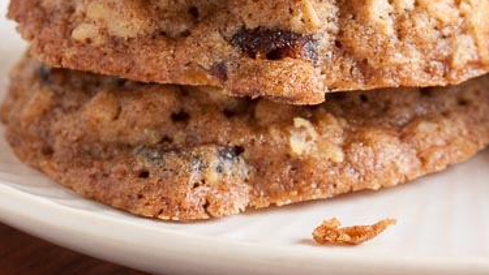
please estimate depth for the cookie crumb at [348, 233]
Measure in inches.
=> 12.1 inches.
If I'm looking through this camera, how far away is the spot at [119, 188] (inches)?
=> 12.5 inches.
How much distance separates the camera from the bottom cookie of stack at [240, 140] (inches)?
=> 12.6 inches.
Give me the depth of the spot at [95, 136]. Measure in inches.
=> 12.7 inches.
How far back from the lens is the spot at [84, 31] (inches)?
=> 12.5 inches.
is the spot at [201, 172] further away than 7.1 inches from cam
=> Yes.
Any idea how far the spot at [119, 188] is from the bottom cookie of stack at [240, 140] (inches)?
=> 0.7 inches.
